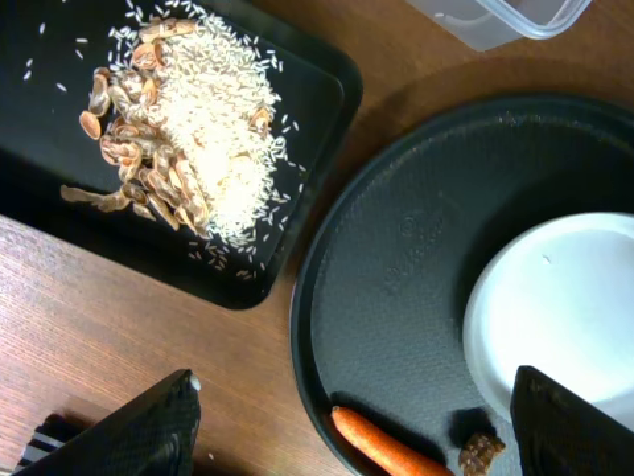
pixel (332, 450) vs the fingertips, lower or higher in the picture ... lower
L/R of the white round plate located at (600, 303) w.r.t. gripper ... right
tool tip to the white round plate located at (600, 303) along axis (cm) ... 22.5
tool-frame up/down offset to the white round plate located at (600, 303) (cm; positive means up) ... -13.2
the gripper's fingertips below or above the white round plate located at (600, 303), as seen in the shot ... below
